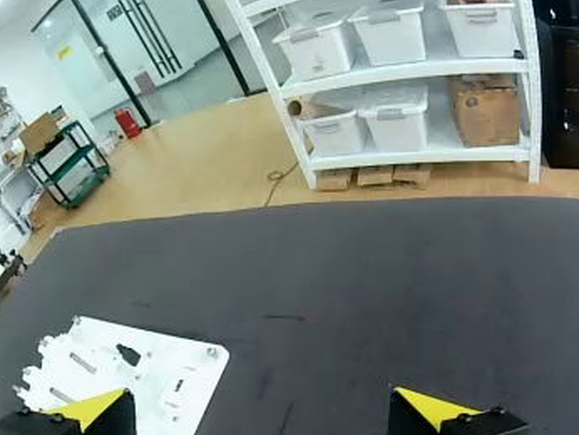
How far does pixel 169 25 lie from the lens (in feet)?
9.50

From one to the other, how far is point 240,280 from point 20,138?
3.32m

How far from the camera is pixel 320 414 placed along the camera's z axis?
0.855 ft

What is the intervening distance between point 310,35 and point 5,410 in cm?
143.3

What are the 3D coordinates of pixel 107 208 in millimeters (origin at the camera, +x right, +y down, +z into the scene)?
(-1415, -112, 2532)

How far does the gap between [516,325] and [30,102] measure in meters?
4.52

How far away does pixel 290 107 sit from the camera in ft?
4.94

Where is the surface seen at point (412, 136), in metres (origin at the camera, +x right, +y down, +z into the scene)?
(0.501, -0.345, 1.376)

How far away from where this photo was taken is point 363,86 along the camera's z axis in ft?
5.07

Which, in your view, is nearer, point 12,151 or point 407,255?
point 407,255

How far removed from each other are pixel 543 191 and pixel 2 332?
1815 millimetres

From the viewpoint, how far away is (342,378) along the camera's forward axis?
0.919 ft

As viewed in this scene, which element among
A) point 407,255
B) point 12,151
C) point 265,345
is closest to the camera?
point 265,345

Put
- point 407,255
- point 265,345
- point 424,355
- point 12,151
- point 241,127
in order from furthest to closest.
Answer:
point 12,151 > point 241,127 > point 407,255 > point 265,345 > point 424,355

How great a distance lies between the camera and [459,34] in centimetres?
103.7

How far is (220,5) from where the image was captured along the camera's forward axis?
269.8 cm

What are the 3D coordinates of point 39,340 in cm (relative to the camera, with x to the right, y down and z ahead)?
(-44.3, 20.0, 48.3)

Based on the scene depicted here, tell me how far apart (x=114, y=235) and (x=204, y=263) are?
0.29 m

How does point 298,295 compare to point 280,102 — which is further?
point 280,102

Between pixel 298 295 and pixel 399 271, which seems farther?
pixel 298 295

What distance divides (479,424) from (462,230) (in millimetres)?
327

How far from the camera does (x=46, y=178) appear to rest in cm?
283.9

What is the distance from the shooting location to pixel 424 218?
0.39 meters
